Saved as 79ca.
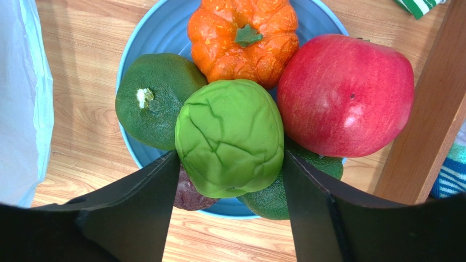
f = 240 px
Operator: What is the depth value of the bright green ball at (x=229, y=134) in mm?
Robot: Roughly 118 mm.
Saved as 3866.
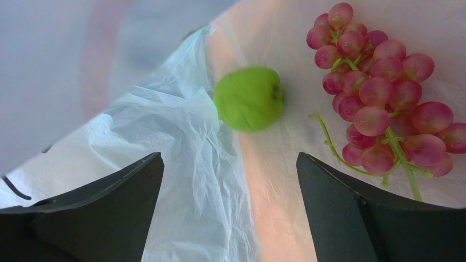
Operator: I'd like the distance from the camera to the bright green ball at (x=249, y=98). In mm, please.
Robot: Roughly 226 mm.
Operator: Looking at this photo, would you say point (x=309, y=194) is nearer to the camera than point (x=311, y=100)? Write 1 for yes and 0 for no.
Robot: 1
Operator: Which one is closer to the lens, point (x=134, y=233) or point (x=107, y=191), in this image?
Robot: Point (x=107, y=191).
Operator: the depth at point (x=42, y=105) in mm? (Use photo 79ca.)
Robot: Roughly 221 mm.
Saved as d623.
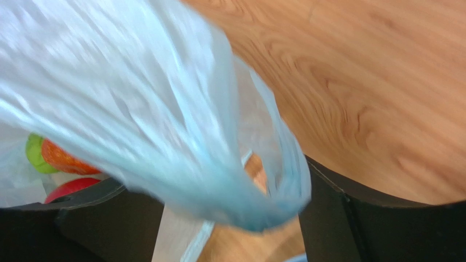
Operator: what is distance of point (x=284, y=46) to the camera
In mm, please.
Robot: Roughly 240 mm.
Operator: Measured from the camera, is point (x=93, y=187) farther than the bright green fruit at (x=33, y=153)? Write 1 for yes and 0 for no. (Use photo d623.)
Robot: 0
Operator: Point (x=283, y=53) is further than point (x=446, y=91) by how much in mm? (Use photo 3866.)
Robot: Roughly 99 mm.
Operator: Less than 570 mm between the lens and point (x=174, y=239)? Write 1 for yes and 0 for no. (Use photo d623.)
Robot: 1
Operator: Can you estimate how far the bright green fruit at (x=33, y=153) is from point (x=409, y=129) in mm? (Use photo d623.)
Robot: Roughly 431 mm.
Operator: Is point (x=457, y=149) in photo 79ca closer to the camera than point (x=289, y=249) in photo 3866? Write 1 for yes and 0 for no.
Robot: 1
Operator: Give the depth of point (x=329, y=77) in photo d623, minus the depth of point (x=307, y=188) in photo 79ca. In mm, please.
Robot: 121 mm.
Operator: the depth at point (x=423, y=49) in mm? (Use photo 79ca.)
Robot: Roughly 195 mm.
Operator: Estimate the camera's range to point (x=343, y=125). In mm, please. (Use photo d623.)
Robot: Roughly 207 mm.
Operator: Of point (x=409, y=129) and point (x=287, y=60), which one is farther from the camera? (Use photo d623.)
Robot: Point (x=287, y=60).
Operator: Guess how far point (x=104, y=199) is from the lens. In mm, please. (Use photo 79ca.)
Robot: Roughly 74 mm.
